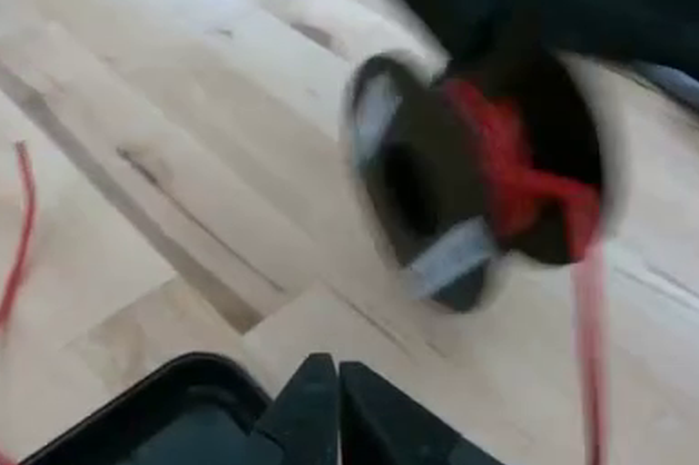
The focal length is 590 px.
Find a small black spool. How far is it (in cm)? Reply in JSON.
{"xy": [418, 162], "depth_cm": 14.9}
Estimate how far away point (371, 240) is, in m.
0.204
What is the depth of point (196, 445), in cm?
15.2
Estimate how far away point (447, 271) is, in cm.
15.3
